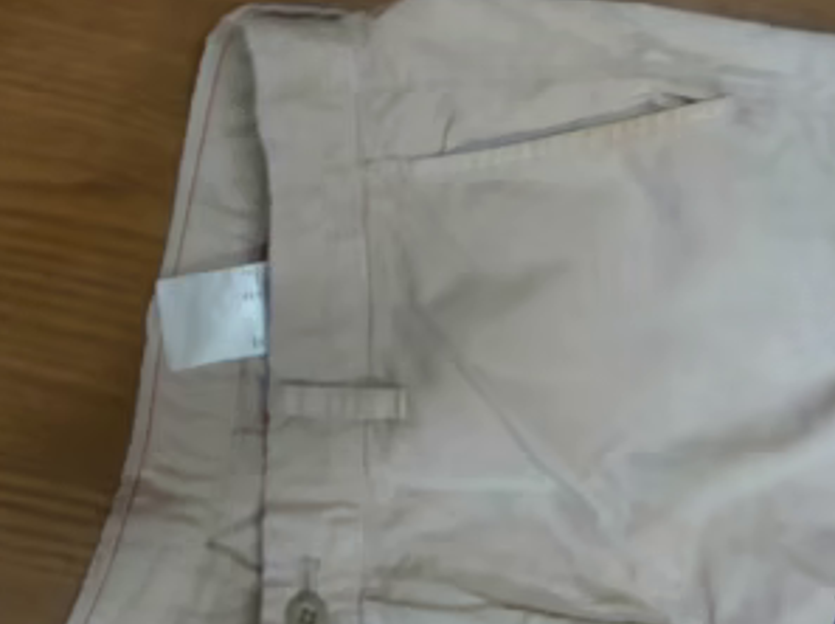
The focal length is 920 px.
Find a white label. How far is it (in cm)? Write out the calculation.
Position in the image: (215, 304)
Edge pixels: (160, 327), (265, 308)
Apparent size = √((265 - 160)² + (327 - 308)²) = 107 px
True size ≈ 4.3 cm
Depth = focal length · true size / apparent size = 920 · 4.3 / 107 = 37.0 cm
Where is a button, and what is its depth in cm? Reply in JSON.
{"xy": [307, 614], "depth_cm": 37.2}
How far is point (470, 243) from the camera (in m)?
0.385
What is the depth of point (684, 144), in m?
0.396
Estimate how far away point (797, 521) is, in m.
0.395
